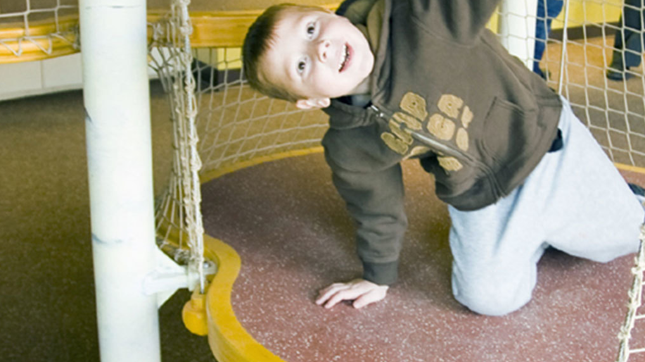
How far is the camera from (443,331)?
43.2 inches

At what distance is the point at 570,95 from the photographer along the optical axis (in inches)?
116

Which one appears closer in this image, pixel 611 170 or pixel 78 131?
pixel 611 170

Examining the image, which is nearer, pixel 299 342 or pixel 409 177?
pixel 299 342

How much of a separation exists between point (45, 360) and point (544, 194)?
84cm

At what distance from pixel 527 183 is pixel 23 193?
134 cm

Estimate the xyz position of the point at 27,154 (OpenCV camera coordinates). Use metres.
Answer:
(-0.70, -0.06, 2.40)

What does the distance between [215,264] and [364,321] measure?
22 centimetres

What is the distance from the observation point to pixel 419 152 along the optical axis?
113cm

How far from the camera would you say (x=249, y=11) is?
49.4 inches

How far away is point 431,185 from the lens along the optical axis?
1534mm

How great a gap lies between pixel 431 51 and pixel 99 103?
0.36 metres

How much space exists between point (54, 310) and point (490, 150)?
0.90 m

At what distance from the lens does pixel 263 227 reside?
135 cm

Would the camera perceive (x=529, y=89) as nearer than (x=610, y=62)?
Yes

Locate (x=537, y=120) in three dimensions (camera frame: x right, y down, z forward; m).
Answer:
(0.25, -0.07, 1.15)

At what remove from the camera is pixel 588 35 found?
3.52m

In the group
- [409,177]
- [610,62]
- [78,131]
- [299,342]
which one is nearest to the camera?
[299,342]

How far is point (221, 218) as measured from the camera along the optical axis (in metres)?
1.36

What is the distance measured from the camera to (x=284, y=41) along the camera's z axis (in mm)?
1043

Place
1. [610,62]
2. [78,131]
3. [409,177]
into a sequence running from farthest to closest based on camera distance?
[610,62]
[78,131]
[409,177]

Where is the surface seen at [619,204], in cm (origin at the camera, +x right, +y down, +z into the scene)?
(36, 3, 122)

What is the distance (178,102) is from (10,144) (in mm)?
1371
